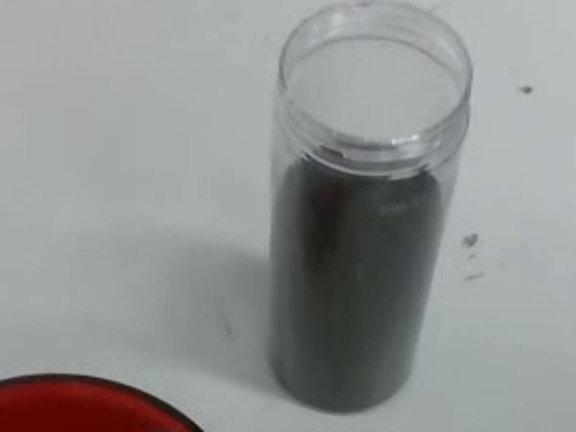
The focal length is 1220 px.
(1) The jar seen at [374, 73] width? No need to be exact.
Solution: Looks like 58 mm.
